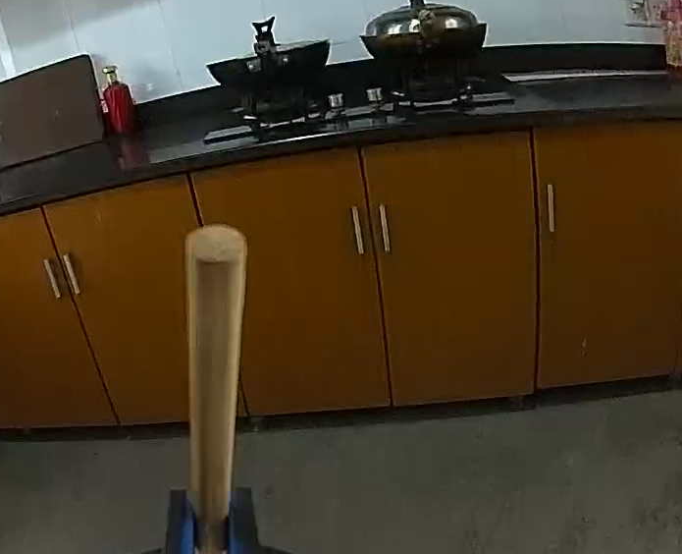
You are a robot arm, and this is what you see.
If I'm looking through this camera, how far away is pixel (541, 109)? Answer in a sentence.
Answer: It's about 1.22 metres away.
Tell me the distance between the camera and pixel (556, 426). Tell me briefly.
Answer: Around 1.44 metres.
Is it the case that pixel (420, 157) lies farther from the camera than pixel (60, 451)? True or false?
Answer: False.
Give me the depth of pixel (468, 3). Tell me briefly.
Answer: Approximately 1.64 metres.
How far off is pixel (556, 426) from pixel (468, 3)? Tell me briefly.
Answer: About 1.19 metres apart.
What's the distance to pixel (385, 71) from the camera position? Answer in a sentence.
Answer: That's 1.56 metres.
How far off is pixel (385, 71) from pixel (510, 317)? Tell me briefly.
Answer: ~0.71 metres
Can you tell how far pixel (510, 317) is from the camera? Answer in a sentence.
Answer: Pixel (510, 317) sits about 1.41 metres away.
